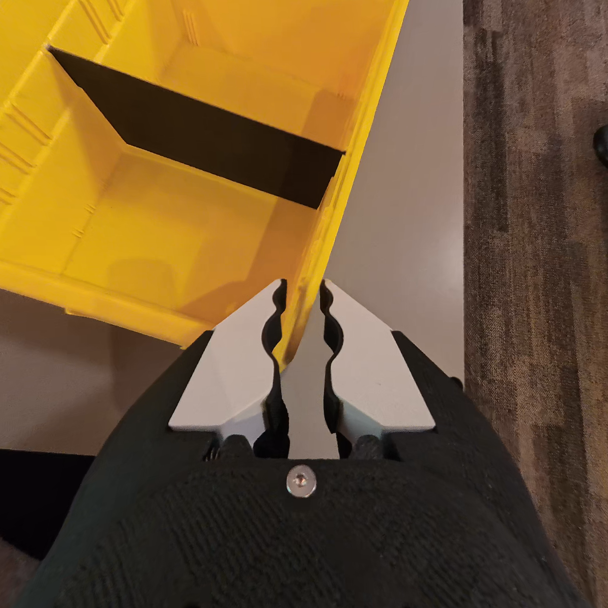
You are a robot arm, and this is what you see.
what is distance between point <103, 334> and point <33, 392>
I need it in millimetres. Just the number. Answer: 63
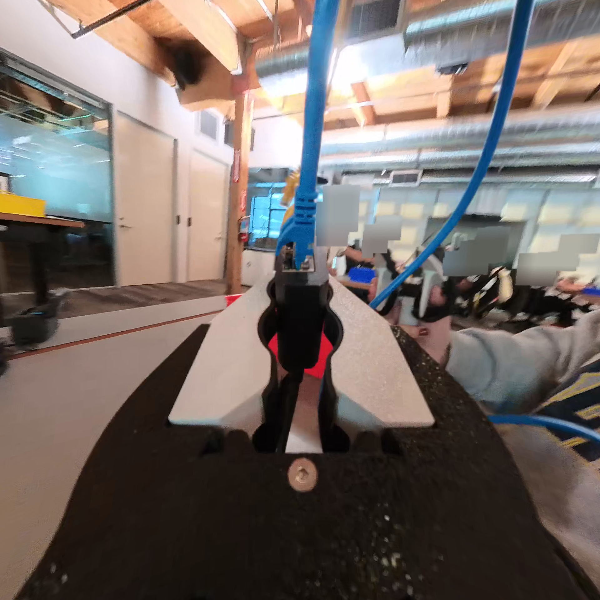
what is distance between point <398, 76> and point <461, 128>
I need it in millimetres. Just the number. Answer: 1208
